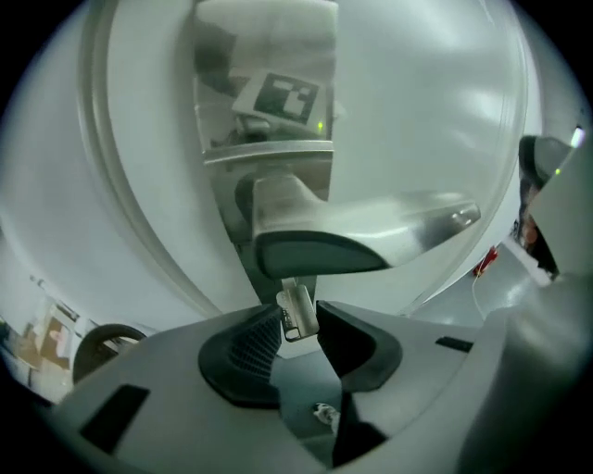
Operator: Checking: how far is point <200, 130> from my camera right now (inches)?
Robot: 1.9 in.
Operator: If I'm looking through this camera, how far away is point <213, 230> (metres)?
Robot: 0.090 m.
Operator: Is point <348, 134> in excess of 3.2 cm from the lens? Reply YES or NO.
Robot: YES.
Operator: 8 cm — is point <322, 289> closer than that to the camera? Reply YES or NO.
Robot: NO.
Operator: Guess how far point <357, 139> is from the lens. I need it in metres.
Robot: 0.079 m.
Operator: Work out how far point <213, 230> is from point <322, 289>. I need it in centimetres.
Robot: 15.4 cm.
